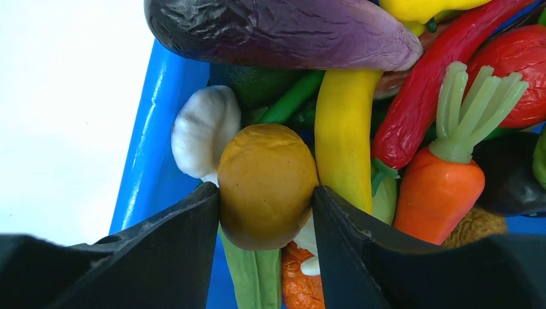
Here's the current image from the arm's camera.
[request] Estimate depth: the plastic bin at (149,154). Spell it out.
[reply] Six inches
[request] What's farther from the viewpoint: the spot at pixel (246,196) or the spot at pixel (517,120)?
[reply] The spot at pixel (517,120)
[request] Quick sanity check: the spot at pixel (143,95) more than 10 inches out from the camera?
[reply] No
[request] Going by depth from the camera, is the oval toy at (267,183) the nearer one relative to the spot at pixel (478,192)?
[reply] Yes
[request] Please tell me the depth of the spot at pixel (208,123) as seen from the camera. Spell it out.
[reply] Six inches
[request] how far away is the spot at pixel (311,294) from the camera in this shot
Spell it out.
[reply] Ten inches
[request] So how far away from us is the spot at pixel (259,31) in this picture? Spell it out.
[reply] Four inches
